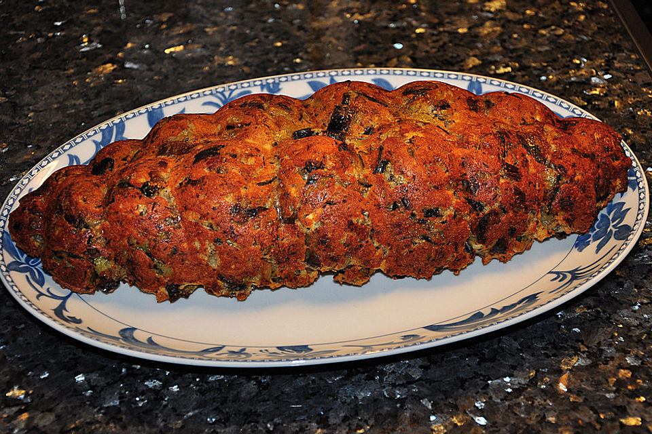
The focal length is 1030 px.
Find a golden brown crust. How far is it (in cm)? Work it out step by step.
Position in the image: (323, 190)
Edge pixels: (9, 224), (623, 157)
Apparent size = sqrt((623 - 9)**2 + (224 - 157)**2) = 618 px
Real size ~ 34.0 cm
Distance from the camera = focal length * real size / apparent size = 1030 * 34.0 / 618 = 56.7 cm
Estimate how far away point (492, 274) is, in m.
0.598
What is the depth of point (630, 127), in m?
0.746
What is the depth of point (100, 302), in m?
0.590
